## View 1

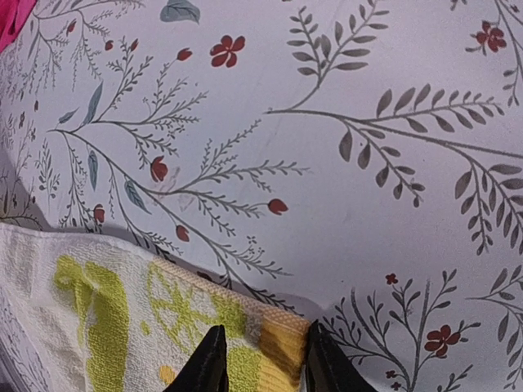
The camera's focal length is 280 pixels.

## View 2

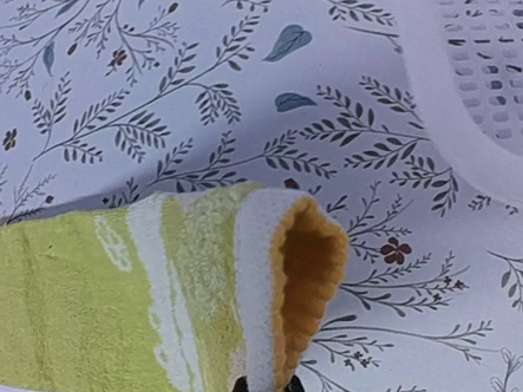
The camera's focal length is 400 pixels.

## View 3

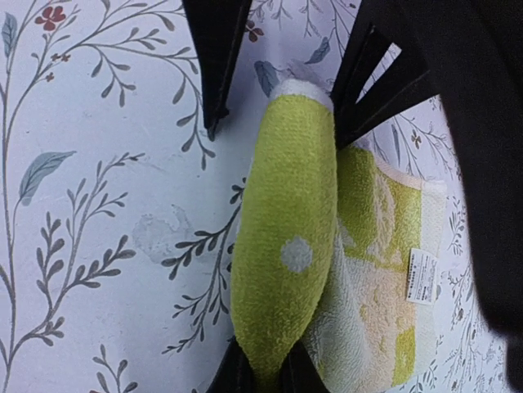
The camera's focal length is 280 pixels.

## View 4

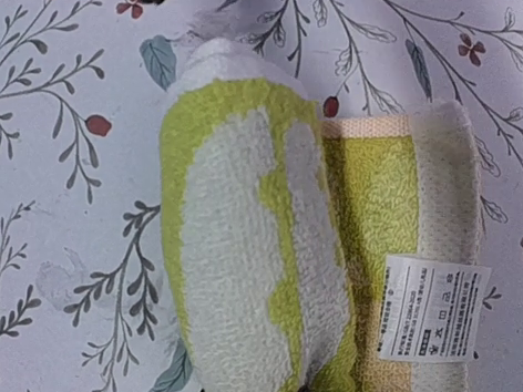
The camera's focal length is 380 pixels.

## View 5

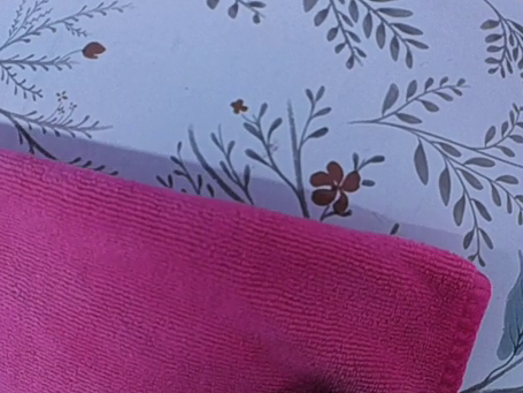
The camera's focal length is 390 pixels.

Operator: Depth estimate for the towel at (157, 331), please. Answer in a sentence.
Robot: The distance between the lens and the towel at (157, 331) is 3.6 in.
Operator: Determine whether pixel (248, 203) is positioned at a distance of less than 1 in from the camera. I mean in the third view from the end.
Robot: No
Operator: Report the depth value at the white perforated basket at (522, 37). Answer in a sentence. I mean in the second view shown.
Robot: The white perforated basket at (522, 37) sits 7.6 in from the camera.
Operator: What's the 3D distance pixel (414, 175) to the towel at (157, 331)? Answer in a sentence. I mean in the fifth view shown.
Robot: The towel at (157, 331) lies at a distance from pixel (414, 175) of about 3.1 in.
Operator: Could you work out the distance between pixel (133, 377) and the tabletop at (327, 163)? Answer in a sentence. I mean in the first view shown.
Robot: The estimated distance from the tabletop at (327, 163) to pixel (133, 377) is 5.8 in.
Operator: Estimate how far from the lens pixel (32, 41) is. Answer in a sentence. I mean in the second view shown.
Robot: From where the picture was taken, pixel (32, 41) is about 10.9 in away.
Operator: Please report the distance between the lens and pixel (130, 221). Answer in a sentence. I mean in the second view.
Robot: From the look of it, pixel (130, 221) is 8.6 in from the camera.
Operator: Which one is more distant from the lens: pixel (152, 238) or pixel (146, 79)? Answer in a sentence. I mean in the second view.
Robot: Of pixel (152, 238) and pixel (146, 79), the one sitting further away is pixel (146, 79).
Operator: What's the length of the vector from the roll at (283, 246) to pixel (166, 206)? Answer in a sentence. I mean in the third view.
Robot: The actual distance between the roll at (283, 246) and pixel (166, 206) is close to 2.0 in.
